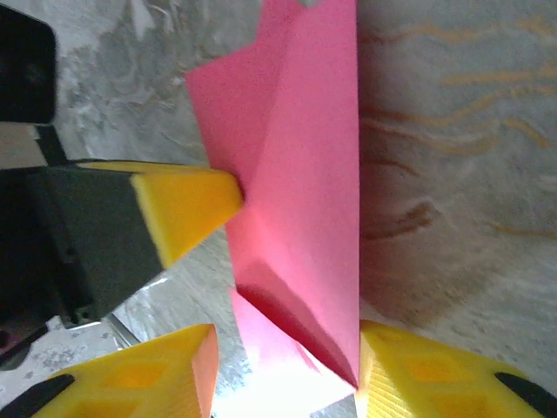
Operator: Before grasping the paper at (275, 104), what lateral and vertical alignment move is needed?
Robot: Just 0.002 metres left and 0.056 metres up.
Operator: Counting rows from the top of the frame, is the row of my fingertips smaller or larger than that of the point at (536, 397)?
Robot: The row number is smaller for the fingertips.
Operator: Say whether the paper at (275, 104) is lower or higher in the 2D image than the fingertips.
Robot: In the 2D image, the paper at (275, 104) appears higher than the fingertips.
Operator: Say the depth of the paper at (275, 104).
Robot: 0.106 metres, roughly.
